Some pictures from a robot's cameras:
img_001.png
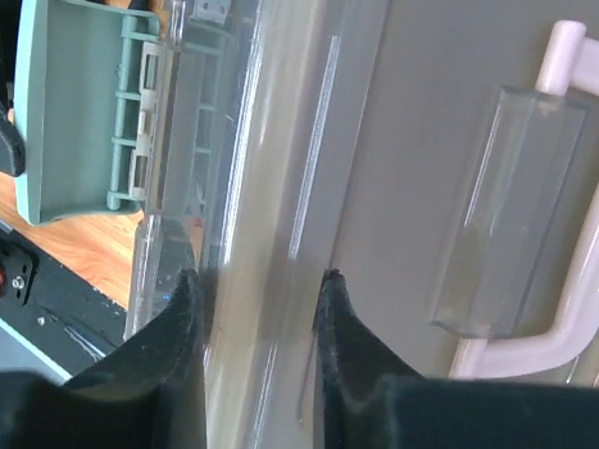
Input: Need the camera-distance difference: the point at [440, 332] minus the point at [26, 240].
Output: about -37.2 centimeters
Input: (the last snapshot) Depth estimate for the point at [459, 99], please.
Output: about 17.4 centimeters
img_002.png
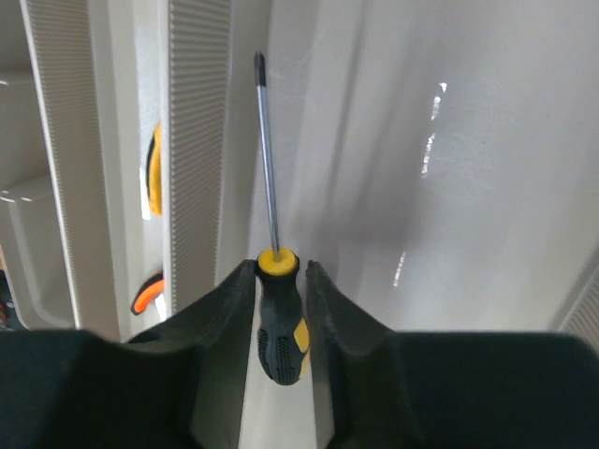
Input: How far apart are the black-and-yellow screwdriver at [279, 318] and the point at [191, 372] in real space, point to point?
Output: about 8.1 centimeters
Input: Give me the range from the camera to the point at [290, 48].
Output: about 13.3 centimeters
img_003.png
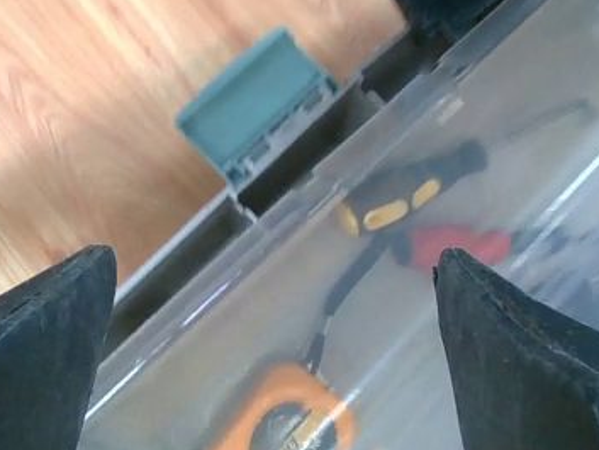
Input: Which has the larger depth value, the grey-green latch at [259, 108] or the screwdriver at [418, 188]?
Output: the grey-green latch
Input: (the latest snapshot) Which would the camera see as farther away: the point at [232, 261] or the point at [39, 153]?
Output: the point at [39, 153]
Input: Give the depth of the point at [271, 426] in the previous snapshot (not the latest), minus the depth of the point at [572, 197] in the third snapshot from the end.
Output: 3.4 centimeters
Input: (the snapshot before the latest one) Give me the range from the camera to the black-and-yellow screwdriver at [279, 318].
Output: about 14.2 centimeters
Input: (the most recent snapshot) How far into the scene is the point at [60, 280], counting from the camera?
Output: about 12.0 centimeters
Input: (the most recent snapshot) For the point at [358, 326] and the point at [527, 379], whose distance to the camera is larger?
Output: the point at [358, 326]
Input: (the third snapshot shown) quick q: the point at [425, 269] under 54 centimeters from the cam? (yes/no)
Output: yes
